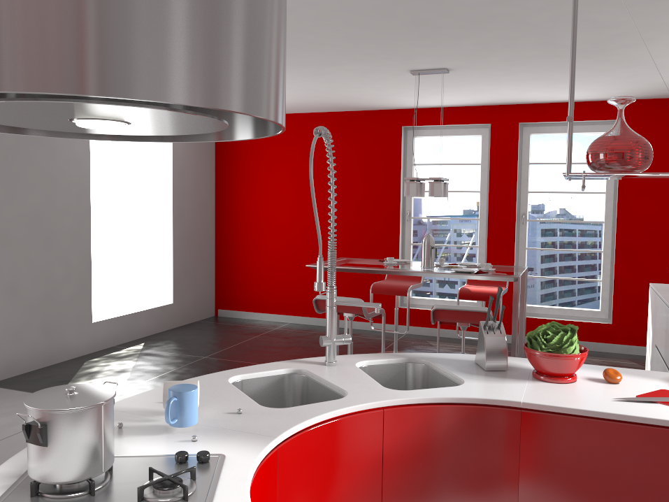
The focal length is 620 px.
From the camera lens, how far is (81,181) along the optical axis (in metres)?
5.93

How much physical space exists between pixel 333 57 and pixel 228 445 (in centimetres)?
358

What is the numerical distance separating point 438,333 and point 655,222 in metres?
3.14

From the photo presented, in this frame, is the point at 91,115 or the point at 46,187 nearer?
the point at 91,115

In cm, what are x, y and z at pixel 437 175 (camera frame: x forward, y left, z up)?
(711, -119, 87)

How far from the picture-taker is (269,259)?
785 centimetres

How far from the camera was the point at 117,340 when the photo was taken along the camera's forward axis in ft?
21.3

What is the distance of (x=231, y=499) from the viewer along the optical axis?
4.41 feet

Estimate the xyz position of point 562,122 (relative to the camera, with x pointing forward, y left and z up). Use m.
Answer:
(6.50, -2.40, 1.36)

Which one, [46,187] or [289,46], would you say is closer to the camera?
[289,46]

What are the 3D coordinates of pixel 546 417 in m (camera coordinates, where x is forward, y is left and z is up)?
(2.00, -0.68, -0.54)

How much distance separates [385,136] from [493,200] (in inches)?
56.8

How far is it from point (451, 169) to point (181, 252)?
334 centimetres

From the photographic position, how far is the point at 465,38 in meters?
4.01

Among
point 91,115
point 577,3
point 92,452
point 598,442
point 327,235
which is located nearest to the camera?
point 91,115

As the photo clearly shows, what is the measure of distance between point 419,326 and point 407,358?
4.68m

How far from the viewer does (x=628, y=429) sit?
75.3 inches

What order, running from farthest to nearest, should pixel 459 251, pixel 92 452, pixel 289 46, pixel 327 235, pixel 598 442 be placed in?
pixel 327 235, pixel 459 251, pixel 289 46, pixel 598 442, pixel 92 452

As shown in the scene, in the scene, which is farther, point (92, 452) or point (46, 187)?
point (46, 187)

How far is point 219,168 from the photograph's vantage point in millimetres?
8034

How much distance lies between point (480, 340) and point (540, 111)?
4.77 meters

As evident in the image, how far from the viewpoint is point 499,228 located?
678 cm

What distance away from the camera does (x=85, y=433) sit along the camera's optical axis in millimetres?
1330
